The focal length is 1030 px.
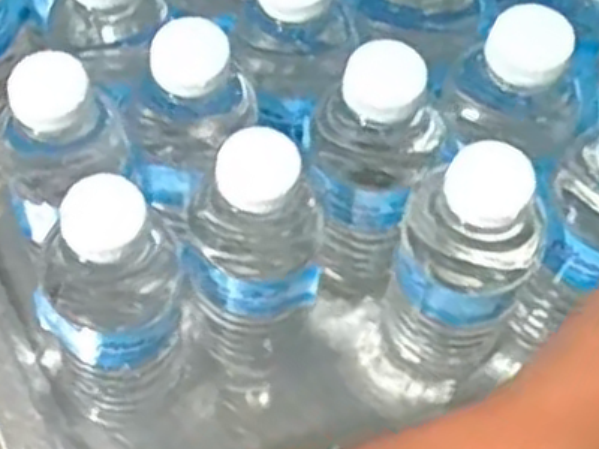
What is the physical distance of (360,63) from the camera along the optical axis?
399 millimetres

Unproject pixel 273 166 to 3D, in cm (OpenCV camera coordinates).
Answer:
(-1.0, -2.1, 38.0)

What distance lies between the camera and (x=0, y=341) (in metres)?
0.512

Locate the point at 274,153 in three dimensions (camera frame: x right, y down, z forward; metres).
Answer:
(-0.010, -0.026, 0.380)

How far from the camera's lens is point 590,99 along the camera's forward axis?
47.1 cm

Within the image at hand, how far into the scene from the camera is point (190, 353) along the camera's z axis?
20.02 inches

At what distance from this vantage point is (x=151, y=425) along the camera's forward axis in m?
0.511

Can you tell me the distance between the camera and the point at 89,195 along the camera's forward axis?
14.45 inches

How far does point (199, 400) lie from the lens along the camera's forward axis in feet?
1.693

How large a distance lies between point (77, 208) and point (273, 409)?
0.654 feet

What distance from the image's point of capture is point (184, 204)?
17.79 inches

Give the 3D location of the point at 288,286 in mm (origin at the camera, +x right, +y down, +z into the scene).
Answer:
(-5, 26, 427)

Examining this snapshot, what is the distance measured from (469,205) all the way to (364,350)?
16.0 centimetres

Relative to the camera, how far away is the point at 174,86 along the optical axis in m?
0.402
